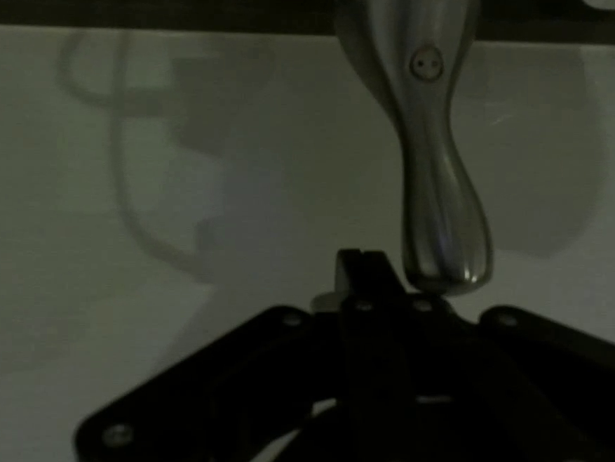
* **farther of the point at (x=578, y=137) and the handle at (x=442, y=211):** The point at (x=578, y=137).
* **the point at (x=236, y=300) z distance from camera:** 26.1 centimeters.
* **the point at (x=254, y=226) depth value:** 26.7 centimeters.
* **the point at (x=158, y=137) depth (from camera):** 26.4 centimeters.
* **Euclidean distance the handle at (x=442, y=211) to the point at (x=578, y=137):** 20.4 centimeters.
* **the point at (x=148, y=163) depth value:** 26.2 centimeters.
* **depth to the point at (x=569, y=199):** 30.1 centimeters.
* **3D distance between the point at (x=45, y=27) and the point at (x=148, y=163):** 8.8 centimeters.
